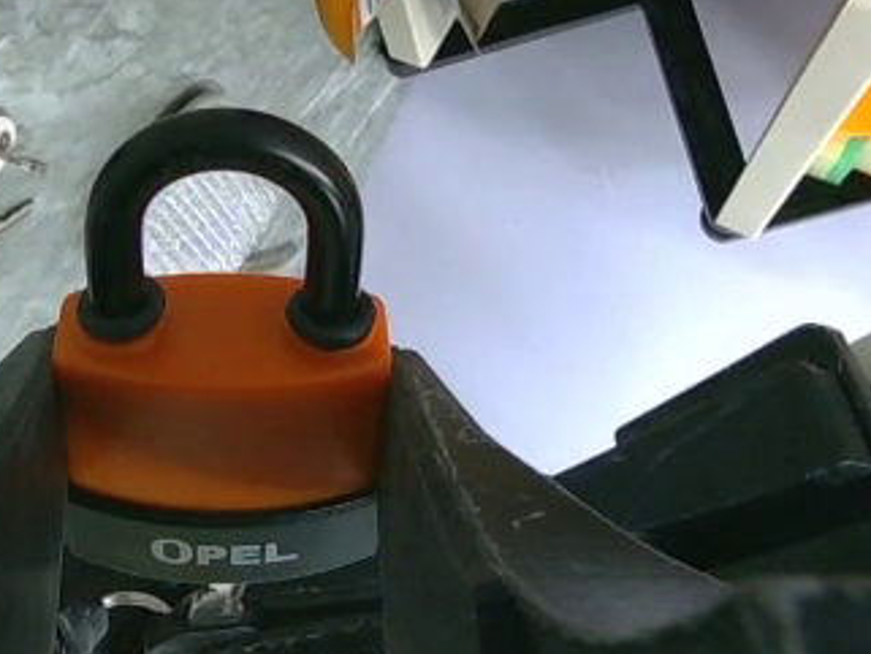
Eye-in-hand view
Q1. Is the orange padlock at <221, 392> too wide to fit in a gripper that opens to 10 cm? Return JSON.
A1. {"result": false}

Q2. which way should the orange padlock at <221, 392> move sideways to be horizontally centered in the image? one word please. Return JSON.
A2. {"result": "right"}

